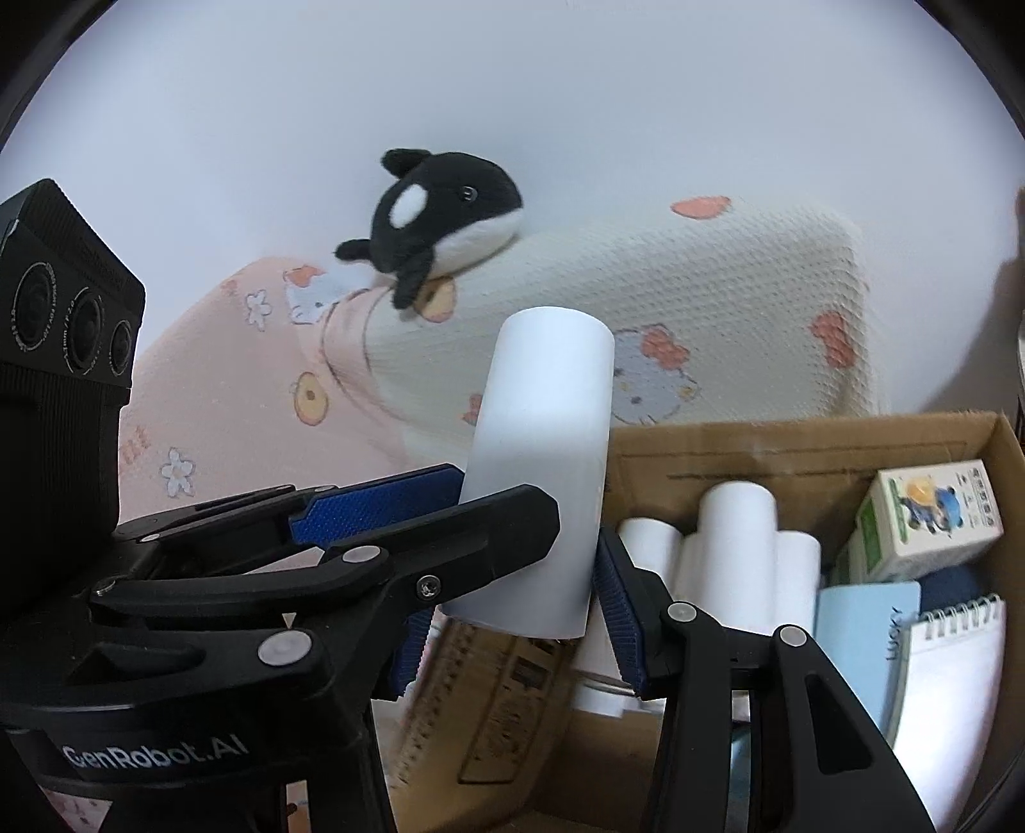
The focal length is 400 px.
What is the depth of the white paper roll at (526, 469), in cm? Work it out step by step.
Physical span: about 4.0 cm
Opposite edges: (469, 461), (603, 481)
Apparent span = sqrt((603 - 469)^2 + (481 - 461)^2) = 135 px
Distance from the camera = focal length * physical span / apparent span = 400 * 4.0 / 135 = 11.9 cm
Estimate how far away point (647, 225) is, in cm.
28.2
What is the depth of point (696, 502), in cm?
20.9
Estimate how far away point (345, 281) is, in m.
0.521
